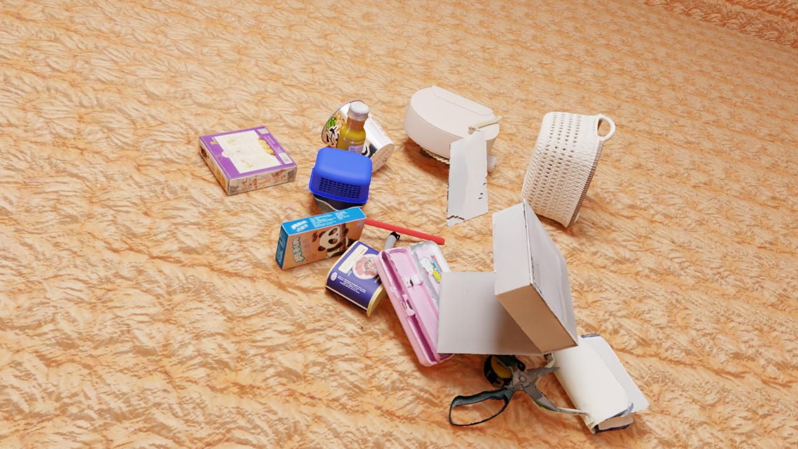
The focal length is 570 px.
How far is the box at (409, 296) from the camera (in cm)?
95.5
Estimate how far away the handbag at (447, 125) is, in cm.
129.5
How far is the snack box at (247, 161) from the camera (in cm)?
113.9
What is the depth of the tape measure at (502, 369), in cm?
92.6
